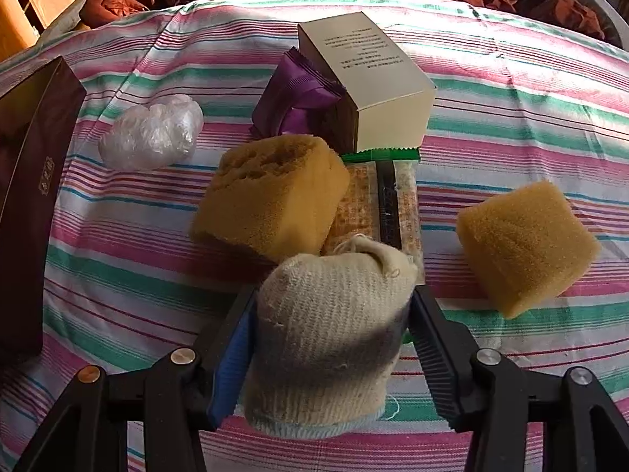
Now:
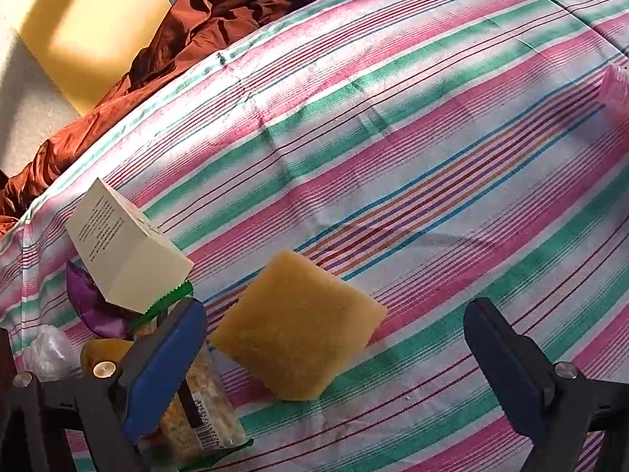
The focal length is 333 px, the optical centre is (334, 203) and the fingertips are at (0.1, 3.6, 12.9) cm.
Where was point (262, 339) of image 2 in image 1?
[522, 240]
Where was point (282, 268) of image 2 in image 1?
[552, 194]
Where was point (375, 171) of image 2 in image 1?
[590, 176]
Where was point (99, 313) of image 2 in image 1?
[305, 122]
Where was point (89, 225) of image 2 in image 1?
[345, 40]
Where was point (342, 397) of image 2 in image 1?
[523, 330]
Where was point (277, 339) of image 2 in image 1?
[535, 246]
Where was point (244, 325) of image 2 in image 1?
[508, 218]
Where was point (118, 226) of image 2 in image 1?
[394, 60]
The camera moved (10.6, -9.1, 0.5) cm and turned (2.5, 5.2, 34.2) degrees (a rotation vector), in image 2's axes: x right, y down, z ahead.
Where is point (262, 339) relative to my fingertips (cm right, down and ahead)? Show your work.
Same point in image 1: (522, 240)
Lens distortion: too large to triangulate
Depth ≈ 14.3 cm
Right of the camera ≈ -3.3 cm
Down from the camera ≈ 6.3 cm
From the fingertips = (right, down, depth) − fingertips = (-3.3, 6.3, 14.3) − (0.1, 3.6, 12.9) = (-3.4, 2.7, 1.4) cm
Between the fingers? no
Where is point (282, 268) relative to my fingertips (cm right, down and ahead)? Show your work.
Same point in image 1: (552, 194)
Lens distortion: too large to triangulate
Depth ≈ 15.7 cm
Right of the camera = (x − centre x) × depth ÷ focal length = (282 − 334) × 15.7 ÷ 333 = -2.5 cm
Down from the camera = (y − centre y) × depth ÷ focal length = (268 − 203) × 15.7 ÷ 333 = 3.1 cm
From the fingertips = (right, down, depth) − fingertips = (-2.5, 3.1, 15.7) − (0.1, 3.6, 12.9) = (-2.6, -0.5, 2.8) cm
Between the fingers? no
